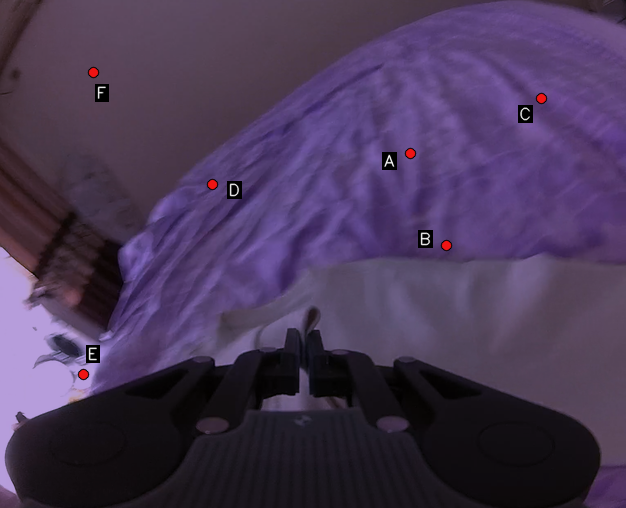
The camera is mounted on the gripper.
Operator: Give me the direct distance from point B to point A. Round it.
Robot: 17 cm
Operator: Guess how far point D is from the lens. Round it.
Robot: 84 cm
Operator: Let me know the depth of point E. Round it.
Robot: 191 cm
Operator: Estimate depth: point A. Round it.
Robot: 40 cm
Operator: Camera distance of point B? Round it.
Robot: 30 cm
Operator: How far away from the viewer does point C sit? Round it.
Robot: 29 cm
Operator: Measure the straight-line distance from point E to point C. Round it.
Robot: 303 cm
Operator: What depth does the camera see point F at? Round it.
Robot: 122 cm
